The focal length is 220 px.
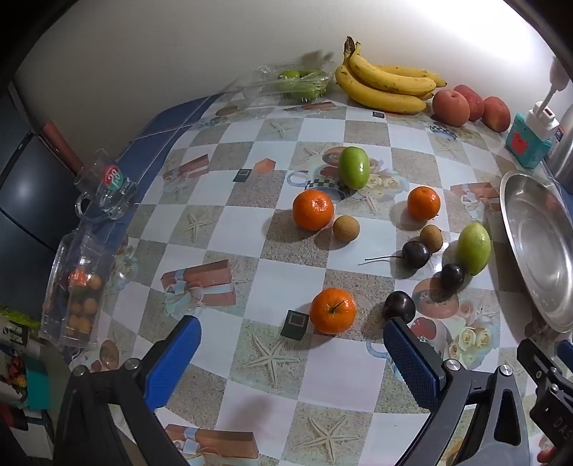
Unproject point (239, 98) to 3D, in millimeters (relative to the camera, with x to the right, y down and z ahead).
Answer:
(-118, -358, 411)

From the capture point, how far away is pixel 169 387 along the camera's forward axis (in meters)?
0.066

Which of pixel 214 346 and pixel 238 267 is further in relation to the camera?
pixel 238 267

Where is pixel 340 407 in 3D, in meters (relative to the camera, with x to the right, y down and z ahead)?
(0.042, 0.129, 0.148)

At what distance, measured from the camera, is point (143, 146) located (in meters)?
0.419

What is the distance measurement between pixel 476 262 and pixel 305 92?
14.60 inches

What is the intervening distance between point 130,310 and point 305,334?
0.223 meters

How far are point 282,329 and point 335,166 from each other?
202mm

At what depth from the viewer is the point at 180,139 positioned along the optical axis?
35.7cm

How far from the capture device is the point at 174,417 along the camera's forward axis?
0.522ft

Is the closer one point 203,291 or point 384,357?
point 384,357

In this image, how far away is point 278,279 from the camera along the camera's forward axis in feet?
0.683

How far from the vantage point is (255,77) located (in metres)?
0.373

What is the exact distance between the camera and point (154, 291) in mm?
227

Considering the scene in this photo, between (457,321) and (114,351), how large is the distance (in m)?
0.400

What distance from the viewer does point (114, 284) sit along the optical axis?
246 millimetres

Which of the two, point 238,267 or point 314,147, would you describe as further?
point 314,147
